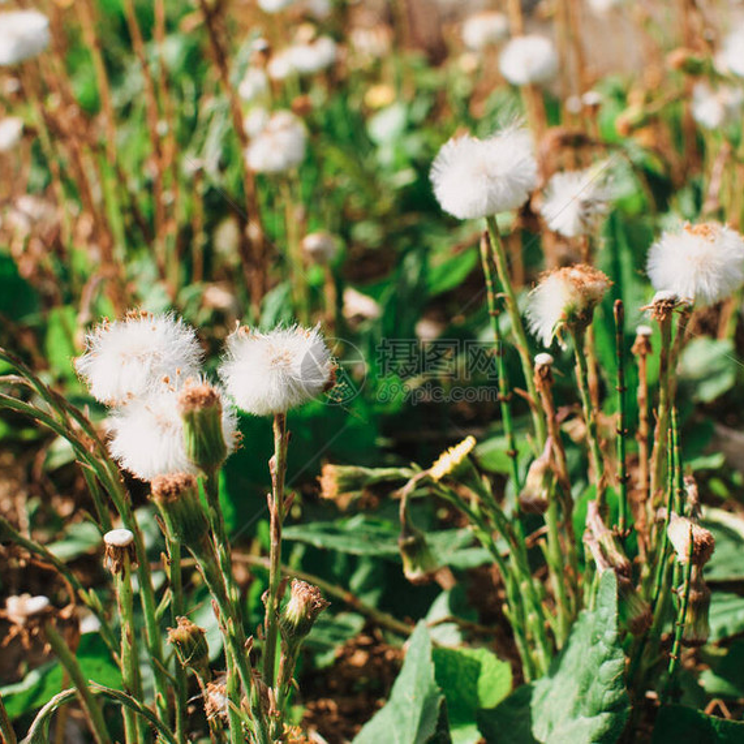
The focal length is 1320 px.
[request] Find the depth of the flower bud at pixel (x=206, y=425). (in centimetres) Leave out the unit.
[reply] 35.7
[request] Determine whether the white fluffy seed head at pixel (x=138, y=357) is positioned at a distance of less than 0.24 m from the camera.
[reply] nope
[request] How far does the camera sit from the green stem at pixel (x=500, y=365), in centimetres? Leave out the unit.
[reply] 45.9
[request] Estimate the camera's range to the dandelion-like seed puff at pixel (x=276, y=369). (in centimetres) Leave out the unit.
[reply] 38.9
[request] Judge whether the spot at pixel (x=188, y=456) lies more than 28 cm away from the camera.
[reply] yep
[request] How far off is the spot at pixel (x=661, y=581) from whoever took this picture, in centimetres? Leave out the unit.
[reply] 44.1
